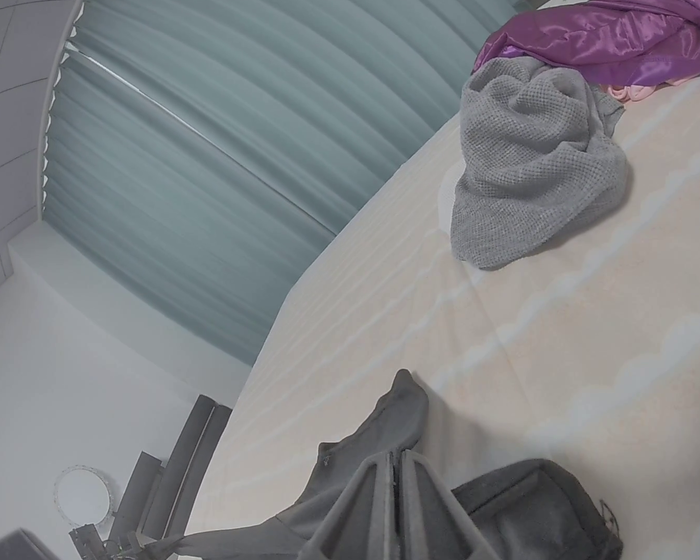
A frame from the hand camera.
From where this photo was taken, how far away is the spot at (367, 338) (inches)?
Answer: Roughly 13.3 in.
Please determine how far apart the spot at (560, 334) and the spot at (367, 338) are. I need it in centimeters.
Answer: Roughly 23.8 cm.
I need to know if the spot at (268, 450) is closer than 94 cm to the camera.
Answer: Yes.
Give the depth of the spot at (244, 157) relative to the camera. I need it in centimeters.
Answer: Roughly 140.7 cm.
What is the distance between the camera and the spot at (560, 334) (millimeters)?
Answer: Roughly 126 mm.
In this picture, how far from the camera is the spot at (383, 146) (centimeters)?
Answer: Roughly 128.8 cm.
